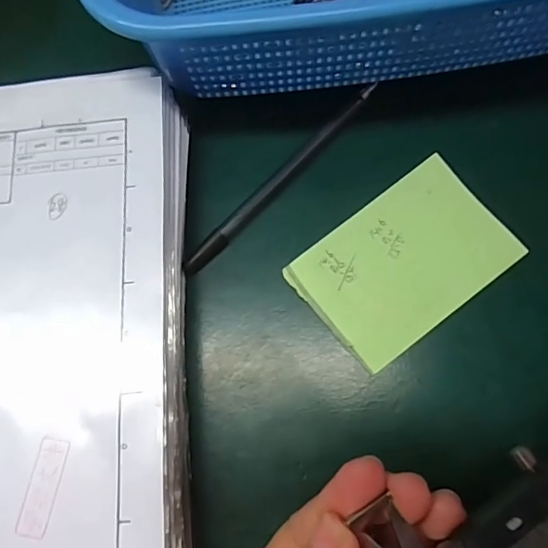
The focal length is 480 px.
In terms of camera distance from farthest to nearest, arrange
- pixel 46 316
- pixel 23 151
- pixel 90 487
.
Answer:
pixel 23 151 > pixel 46 316 > pixel 90 487

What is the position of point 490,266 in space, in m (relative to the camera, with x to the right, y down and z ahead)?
(0.104, -0.003, 0.228)

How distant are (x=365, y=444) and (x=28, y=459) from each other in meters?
0.140

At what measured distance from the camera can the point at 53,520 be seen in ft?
0.595

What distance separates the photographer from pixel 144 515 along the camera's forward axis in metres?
0.178

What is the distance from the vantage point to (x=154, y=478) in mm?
180

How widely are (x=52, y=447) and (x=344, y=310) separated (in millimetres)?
138

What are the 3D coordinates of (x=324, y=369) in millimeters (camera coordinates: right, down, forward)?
(24, 45, 223)

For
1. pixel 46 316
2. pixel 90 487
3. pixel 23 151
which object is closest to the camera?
pixel 90 487

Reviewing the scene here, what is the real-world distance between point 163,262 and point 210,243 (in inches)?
1.43

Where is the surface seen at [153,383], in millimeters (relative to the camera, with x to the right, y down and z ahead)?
(-49, 44, 192)

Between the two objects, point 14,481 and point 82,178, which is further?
point 82,178

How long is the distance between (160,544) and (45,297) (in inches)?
4.41

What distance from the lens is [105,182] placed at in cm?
22.2

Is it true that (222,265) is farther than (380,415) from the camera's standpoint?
Yes

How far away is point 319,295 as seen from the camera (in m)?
0.230

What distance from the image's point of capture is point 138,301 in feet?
0.667

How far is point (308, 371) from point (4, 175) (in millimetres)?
171

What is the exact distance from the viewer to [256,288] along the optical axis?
9.34 inches

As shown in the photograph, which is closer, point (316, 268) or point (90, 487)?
point (90, 487)

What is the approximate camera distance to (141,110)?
0.229 metres

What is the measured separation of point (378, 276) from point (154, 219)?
0.110m

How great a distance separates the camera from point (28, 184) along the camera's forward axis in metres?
0.224
